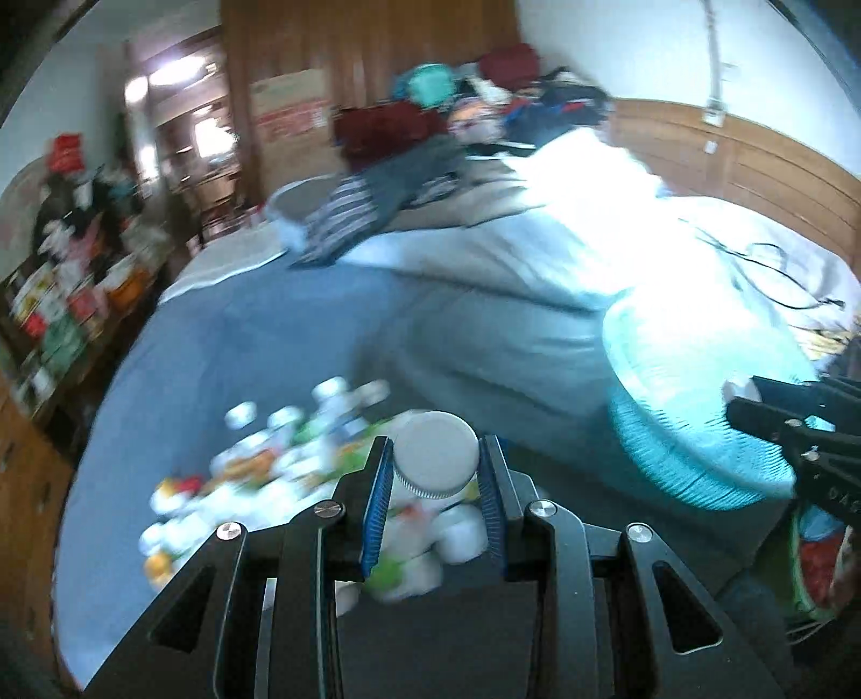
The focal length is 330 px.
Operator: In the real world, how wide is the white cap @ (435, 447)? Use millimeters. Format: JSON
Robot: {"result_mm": 29}
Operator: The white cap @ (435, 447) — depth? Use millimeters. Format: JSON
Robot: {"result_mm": 112}
